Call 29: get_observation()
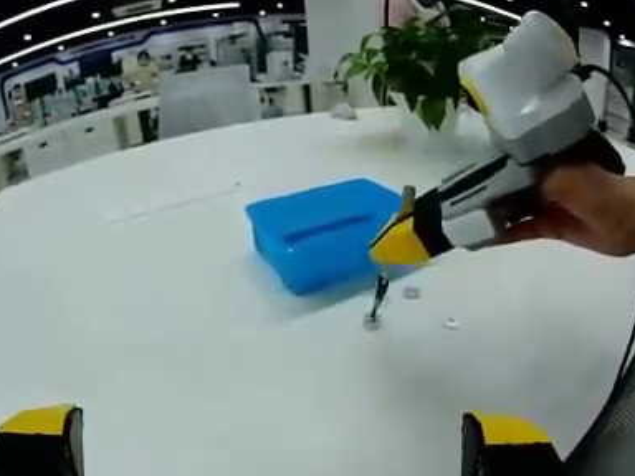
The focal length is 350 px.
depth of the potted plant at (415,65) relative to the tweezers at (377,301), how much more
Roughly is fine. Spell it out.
three hundred twenty-three millimetres

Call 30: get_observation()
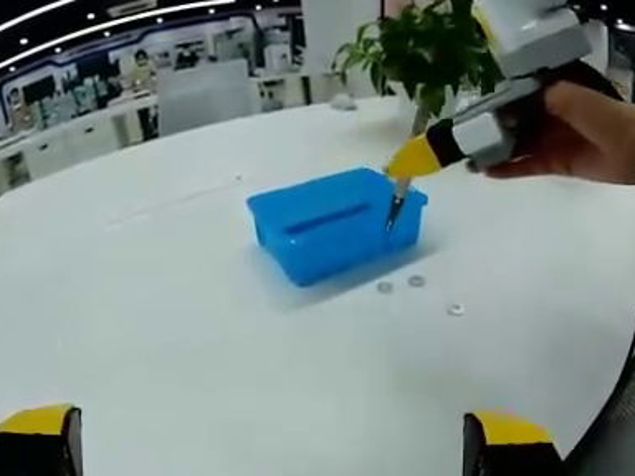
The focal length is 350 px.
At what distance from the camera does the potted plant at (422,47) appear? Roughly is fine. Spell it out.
five hundred ninety-two millimetres

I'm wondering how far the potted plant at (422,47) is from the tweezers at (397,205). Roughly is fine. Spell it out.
four hundred ninety-two millimetres

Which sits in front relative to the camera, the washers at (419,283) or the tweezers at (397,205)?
the tweezers

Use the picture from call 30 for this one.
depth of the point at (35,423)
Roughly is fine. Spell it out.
sixty-three millimetres

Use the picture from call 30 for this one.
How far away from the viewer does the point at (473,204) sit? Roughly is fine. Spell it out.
four hundred sixty-six millimetres

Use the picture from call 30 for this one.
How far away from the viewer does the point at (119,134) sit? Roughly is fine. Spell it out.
two thousand three hundred forty-seven millimetres

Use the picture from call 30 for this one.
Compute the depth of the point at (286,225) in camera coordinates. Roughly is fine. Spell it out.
four hundred seventeen millimetres

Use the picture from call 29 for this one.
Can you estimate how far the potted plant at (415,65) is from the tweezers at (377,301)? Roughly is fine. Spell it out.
five hundred forty-eight millimetres

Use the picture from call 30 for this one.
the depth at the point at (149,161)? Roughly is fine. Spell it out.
seven hundred seventy-three millimetres

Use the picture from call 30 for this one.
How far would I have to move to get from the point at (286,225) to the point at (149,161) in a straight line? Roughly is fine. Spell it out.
five hundred forty-five millimetres

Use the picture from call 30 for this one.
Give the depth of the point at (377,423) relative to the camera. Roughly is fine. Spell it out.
two hundred eight millimetres

